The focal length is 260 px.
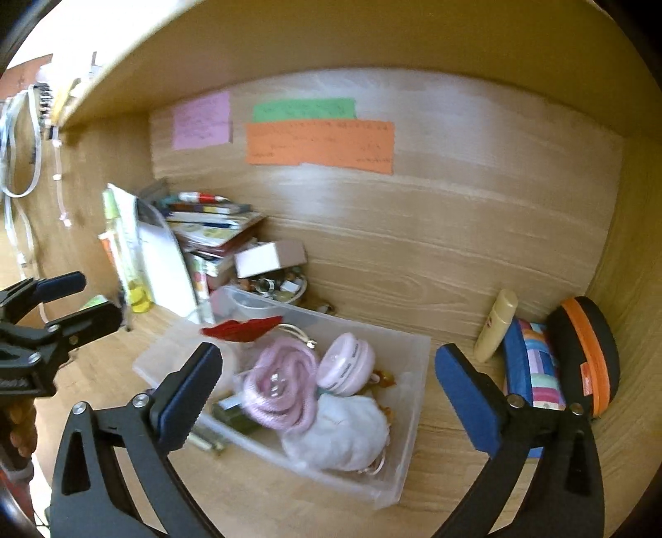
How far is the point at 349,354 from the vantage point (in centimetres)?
22.2

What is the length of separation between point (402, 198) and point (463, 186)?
0.251 ft

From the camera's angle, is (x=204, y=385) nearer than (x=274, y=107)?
Yes

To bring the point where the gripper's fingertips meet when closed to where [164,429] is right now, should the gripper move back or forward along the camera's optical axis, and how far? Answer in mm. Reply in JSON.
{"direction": "back", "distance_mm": 75}

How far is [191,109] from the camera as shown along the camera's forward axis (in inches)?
12.61

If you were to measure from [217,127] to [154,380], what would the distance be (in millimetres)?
357

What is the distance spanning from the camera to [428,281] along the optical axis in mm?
322

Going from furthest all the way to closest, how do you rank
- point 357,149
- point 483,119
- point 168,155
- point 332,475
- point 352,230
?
point 168,155, point 352,230, point 357,149, point 483,119, point 332,475

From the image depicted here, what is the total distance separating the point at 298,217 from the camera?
1.157 ft

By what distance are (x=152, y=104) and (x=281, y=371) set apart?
0.481m

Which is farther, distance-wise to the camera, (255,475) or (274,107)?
(274,107)

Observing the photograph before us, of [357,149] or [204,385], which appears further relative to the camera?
[357,149]

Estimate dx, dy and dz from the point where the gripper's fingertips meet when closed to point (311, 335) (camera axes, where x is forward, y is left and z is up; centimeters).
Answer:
(15.9, 1.8, -3.2)

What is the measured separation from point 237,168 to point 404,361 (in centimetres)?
34.9

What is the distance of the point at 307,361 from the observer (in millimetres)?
257

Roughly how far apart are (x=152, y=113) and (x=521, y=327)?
720mm

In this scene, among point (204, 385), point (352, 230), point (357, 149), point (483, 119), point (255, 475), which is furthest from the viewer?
point (352, 230)

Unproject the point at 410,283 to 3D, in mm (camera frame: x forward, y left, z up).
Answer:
(334, -113, -11)

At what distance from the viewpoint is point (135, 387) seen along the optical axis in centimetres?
23.8

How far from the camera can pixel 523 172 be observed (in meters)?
0.210

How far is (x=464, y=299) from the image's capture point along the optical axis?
312mm

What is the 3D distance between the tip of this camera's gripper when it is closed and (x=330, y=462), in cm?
8.5

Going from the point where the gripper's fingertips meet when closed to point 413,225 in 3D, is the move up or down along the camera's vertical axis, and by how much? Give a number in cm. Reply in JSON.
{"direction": "up", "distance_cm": 9.7}

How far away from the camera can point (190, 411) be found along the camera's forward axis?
0.230 ft

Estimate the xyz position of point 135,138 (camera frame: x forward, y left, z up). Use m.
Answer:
(0.343, 0.375, 0.268)

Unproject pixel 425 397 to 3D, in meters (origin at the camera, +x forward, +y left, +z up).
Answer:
(0.255, -0.114, -0.141)
